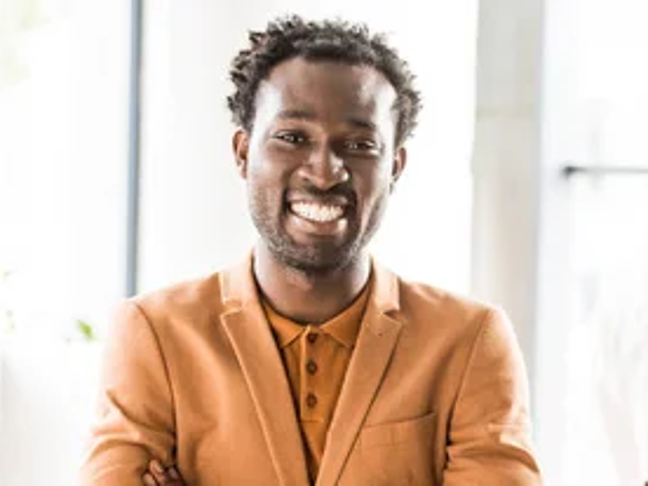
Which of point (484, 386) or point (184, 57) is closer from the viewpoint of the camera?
point (484, 386)

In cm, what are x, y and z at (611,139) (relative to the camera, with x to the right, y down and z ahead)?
(53, -19, 354)

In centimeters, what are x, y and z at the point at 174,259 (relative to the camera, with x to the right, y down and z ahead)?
(-31, 3, 402)

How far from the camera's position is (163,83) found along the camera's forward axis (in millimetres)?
4038

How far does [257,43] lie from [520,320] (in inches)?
53.3

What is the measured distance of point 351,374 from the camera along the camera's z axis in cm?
228

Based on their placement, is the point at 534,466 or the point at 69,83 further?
the point at 69,83

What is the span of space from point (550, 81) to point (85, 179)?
3.83 ft

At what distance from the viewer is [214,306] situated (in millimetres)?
2367

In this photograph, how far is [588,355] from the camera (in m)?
3.38

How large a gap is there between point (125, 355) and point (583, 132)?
145cm

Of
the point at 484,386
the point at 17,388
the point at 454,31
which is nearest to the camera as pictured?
the point at 484,386

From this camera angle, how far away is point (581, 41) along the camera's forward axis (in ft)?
11.7

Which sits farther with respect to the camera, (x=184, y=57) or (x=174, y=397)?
(x=184, y=57)

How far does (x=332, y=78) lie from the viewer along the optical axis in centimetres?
228

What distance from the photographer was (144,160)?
4.14 m

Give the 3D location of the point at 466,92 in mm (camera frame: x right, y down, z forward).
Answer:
(268, -284, 3652)

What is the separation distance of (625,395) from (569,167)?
544mm

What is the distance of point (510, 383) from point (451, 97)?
1.41 meters

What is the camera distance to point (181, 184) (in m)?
4.00

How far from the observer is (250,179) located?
2.33m

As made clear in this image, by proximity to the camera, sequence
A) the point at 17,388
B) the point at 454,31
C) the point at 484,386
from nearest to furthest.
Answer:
the point at 484,386, the point at 17,388, the point at 454,31

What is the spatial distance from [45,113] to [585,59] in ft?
4.03
